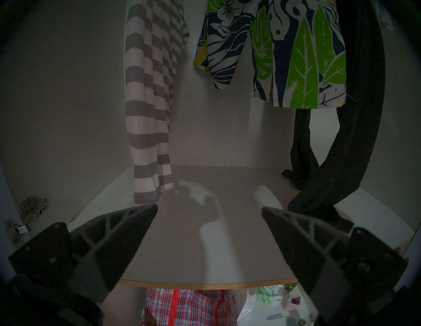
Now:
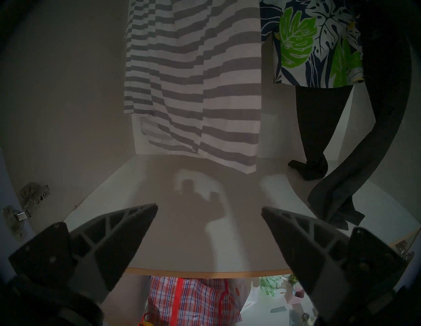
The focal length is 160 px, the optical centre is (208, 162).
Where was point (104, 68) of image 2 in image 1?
[100, 81]
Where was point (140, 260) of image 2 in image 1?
[137, 271]
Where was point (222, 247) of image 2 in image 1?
[216, 257]
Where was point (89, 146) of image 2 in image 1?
[86, 158]
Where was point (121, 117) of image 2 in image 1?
[118, 128]
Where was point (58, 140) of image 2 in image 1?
[56, 153]
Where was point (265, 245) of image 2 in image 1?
[258, 255]
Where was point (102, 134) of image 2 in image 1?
[98, 145]
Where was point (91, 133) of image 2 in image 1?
[87, 146]
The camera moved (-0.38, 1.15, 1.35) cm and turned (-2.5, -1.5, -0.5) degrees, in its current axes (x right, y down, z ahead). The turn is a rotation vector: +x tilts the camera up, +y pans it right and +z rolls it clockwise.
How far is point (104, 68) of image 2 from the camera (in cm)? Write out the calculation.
Match in image 1: (100, 81)
Lens distortion: too large to triangulate
Depth ~ 42.6 cm
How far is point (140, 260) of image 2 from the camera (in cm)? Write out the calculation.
Match in image 1: (137, 271)
Lens distortion: too large to triangulate
Depth ~ 23.8 cm
